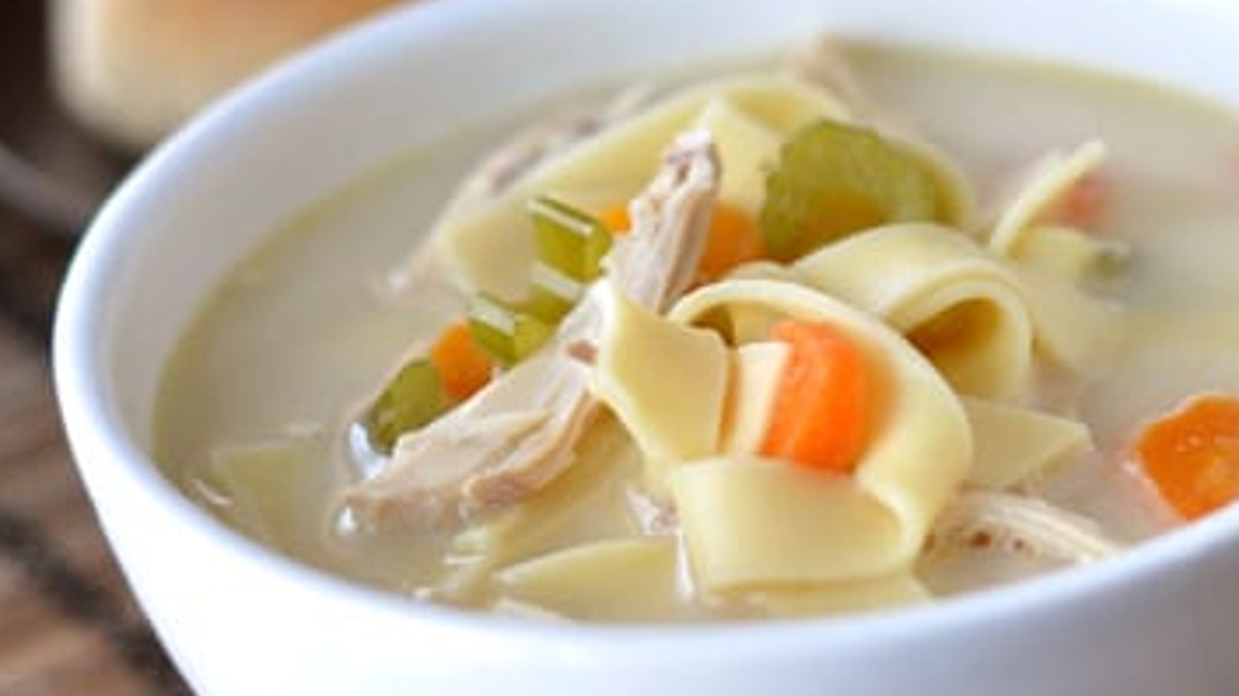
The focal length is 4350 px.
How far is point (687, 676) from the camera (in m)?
0.33
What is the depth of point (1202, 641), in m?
0.34
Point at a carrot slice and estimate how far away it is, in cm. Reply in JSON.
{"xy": [1216, 452], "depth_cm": 37.4}
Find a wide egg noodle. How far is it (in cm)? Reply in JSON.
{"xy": [621, 173], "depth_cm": 41.3}
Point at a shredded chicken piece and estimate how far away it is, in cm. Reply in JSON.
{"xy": [551, 375], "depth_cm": 37.8}
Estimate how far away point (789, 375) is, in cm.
36.5
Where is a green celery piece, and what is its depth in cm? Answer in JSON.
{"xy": [841, 187], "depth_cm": 39.4}
